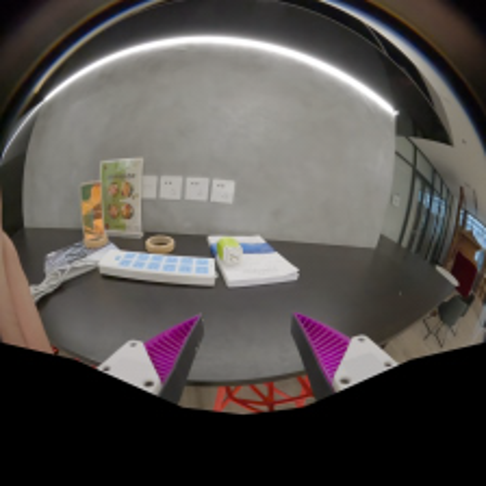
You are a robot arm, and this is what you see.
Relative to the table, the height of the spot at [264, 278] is 1.8 centimetres.
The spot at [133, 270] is 3.1 centimetres above the table.
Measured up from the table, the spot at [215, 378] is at 0.0 centimetres.
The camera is 28.2 centimetres above the table.
